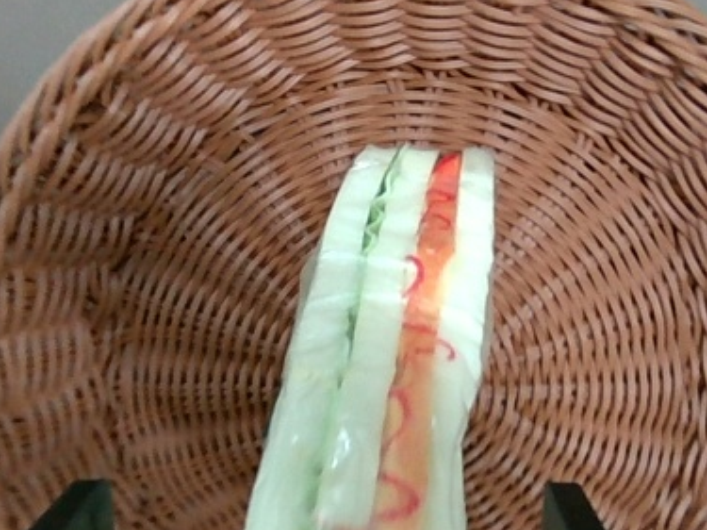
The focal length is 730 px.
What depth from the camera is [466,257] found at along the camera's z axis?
21.0cm

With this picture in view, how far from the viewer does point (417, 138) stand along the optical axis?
0.261 meters

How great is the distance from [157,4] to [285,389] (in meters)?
0.120

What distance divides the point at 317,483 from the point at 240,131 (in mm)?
145

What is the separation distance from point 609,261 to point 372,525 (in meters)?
0.151

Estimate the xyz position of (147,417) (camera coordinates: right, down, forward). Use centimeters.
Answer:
(-7.5, 5.6, 27.3)

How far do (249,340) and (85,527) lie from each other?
134 millimetres

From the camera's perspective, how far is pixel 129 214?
0.859 ft

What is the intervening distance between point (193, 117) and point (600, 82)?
138mm

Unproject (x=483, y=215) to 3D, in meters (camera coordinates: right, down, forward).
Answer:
(0.040, -0.015, 0.222)

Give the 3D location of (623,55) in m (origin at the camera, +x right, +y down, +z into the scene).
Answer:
(0.085, -0.066, 0.225)

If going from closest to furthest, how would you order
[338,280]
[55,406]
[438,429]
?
[438,429], [338,280], [55,406]

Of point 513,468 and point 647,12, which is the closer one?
point 647,12

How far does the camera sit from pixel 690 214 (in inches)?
9.94

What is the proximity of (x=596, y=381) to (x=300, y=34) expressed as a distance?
0.161m

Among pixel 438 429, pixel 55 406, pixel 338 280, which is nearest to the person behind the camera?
pixel 438 429

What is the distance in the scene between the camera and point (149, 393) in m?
0.272

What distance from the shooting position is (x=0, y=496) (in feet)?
0.775

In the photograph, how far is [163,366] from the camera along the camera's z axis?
0.271 metres

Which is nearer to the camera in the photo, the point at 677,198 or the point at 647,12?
the point at 647,12

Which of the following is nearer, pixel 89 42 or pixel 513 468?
pixel 89 42

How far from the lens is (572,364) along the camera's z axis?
265mm

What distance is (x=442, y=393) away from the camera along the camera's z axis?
18.1 cm
